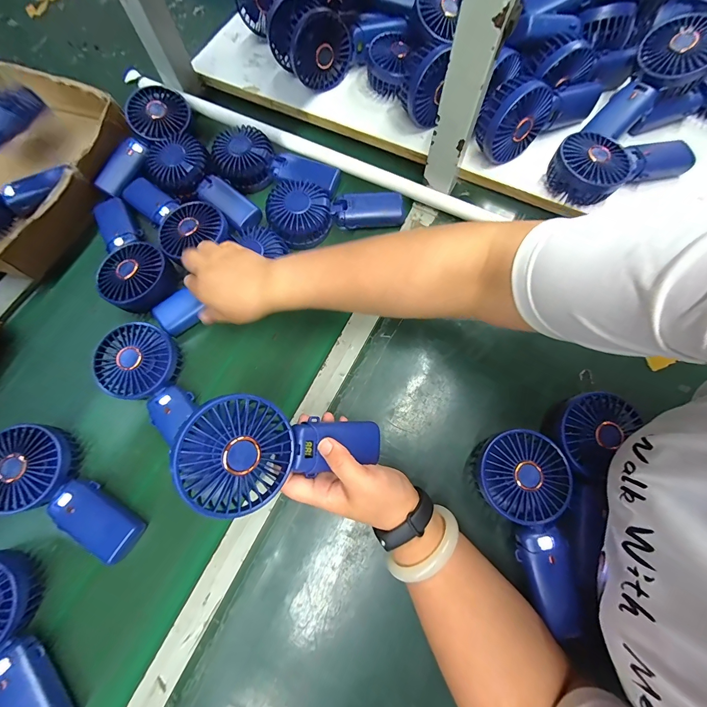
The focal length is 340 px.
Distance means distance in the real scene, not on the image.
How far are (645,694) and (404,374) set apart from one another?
288 mm

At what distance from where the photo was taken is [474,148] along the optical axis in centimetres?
45.9

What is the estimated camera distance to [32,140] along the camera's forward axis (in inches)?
21.72

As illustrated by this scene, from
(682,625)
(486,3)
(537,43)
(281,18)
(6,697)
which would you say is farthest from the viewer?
(281,18)

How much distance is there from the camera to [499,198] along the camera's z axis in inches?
18.67

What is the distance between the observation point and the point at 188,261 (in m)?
0.379

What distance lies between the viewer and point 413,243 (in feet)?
0.979

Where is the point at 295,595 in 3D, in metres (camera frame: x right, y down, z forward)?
(-0.057, 0.239, 0.335)

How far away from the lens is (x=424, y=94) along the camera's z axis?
43.0 cm

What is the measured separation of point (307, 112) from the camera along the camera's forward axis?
49.7cm

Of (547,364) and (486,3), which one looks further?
(547,364)

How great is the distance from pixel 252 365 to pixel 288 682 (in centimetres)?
31.9

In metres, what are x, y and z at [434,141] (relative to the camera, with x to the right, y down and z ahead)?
(0.094, -0.246, 0.392)

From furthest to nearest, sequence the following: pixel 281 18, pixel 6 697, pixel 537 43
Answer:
1. pixel 281 18
2. pixel 537 43
3. pixel 6 697

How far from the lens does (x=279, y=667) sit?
32.2 cm

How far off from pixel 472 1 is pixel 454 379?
1.106ft

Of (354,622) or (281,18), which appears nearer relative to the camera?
(354,622)

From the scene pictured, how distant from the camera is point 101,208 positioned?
463 millimetres

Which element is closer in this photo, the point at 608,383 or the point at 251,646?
the point at 251,646

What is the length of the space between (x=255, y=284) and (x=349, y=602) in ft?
1.088

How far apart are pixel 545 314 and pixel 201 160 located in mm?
475

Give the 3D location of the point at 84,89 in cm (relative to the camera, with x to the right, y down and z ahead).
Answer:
(-38.4, -37.7, 48.2)

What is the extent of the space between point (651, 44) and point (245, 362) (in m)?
0.657
